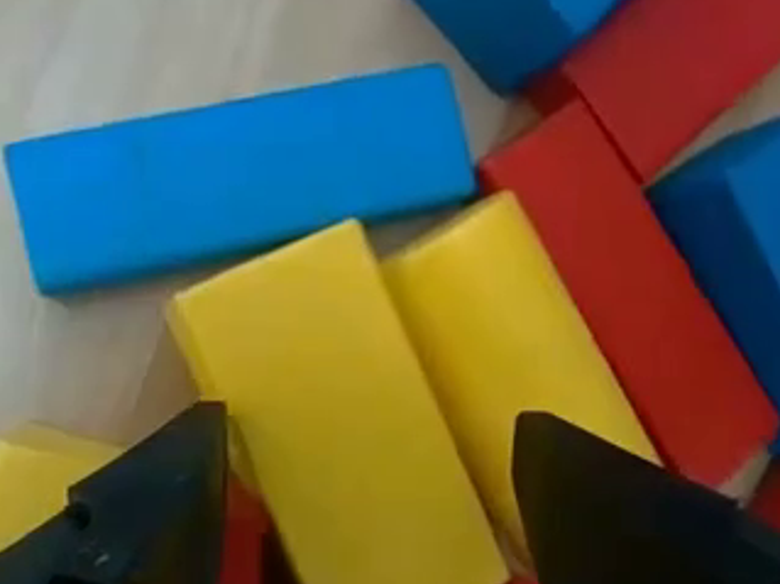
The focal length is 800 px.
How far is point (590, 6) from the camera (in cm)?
12.7
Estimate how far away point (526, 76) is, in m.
0.143
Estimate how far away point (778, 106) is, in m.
0.171
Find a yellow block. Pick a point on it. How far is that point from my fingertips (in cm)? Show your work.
Where the fingertips would meet: pixel (378, 455), depth: about 11.0 cm
Yellow block: pixel (289, 333), depth: about 11.3 cm
Forward = object depth - fingertip depth = 11.3 - 11.0 = 0.3 cm
Right of the fingertips: about -1.2 cm
Down from the fingertips: about -1.7 cm
Straight-line distance = sqrt(forward^2 + right^2 + down^2) = sqrt(0.3^2 + (-1.2)^2 + (-1.7)^2) = 2.1 cm
